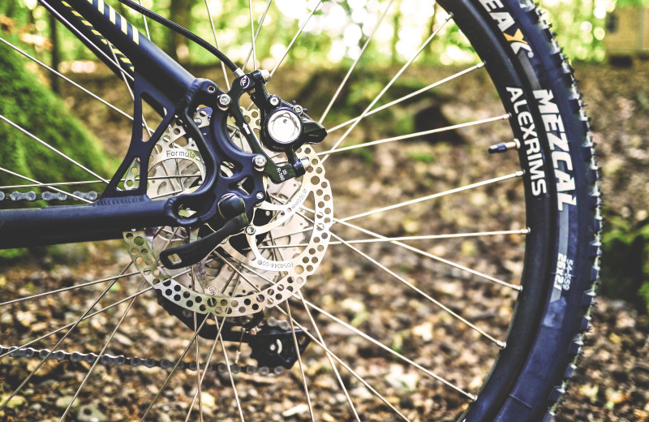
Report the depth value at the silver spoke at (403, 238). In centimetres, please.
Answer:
52.4
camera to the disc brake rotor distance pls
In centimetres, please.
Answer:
52.9
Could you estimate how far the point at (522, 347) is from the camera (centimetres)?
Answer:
51.6
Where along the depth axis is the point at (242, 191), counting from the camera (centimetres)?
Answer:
49.3
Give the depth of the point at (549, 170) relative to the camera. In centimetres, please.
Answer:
51.3
